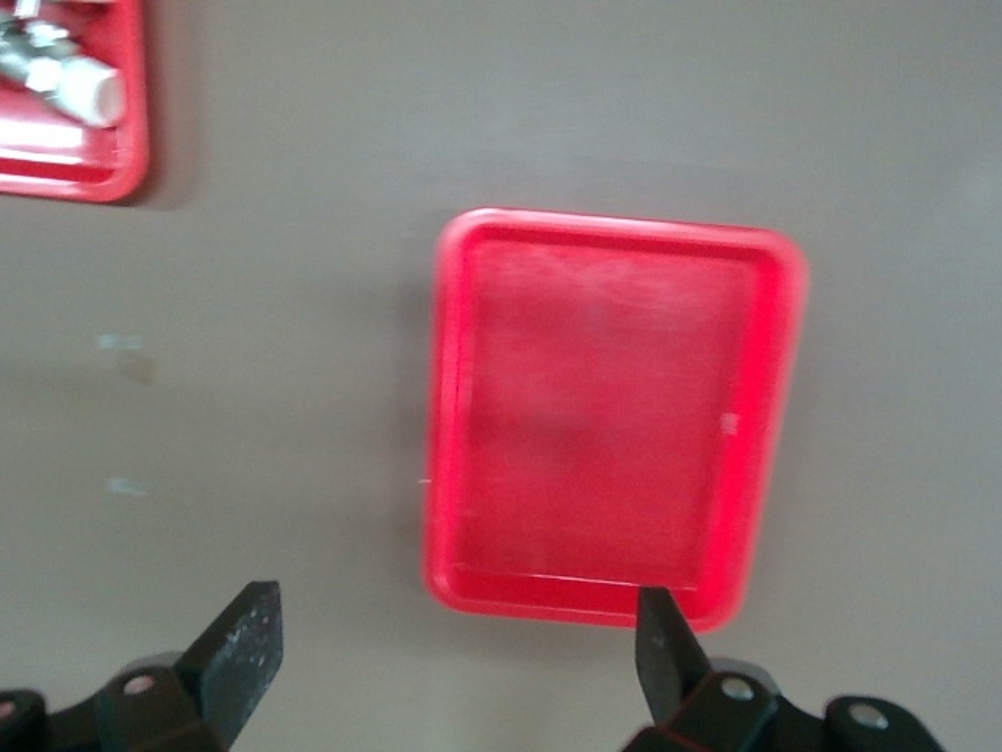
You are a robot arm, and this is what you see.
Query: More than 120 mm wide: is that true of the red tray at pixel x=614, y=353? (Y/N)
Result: Y.
